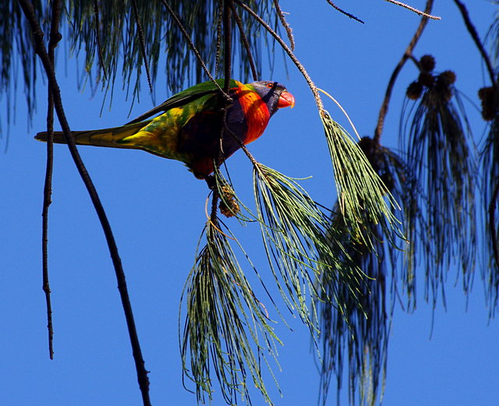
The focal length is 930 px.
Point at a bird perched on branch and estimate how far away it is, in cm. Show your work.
Position in the image: (194, 123)
Edges: (35, 137), (292, 104)
Apparent size = √((292 - 35)² + (137 - 104)²) = 259 px
Real size ≈ 27.0 cm
Distance from the camera = focal length × real size / apparent size = 930 × 27.0 / 259 = 96.9 cm
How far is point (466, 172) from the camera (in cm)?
109.0
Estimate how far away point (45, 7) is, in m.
1.043
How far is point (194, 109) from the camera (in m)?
0.948
